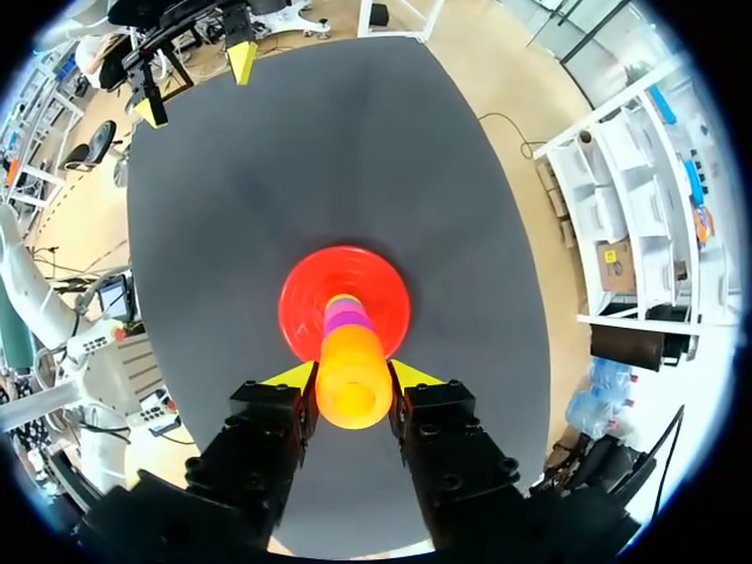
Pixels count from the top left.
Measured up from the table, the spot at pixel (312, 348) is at 0.9 inches.
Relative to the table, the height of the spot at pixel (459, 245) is 0.0 inches.
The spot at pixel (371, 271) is 0.8 inches above the table.
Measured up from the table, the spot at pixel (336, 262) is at 0.8 inches.
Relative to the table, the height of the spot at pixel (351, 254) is 0.7 inches.
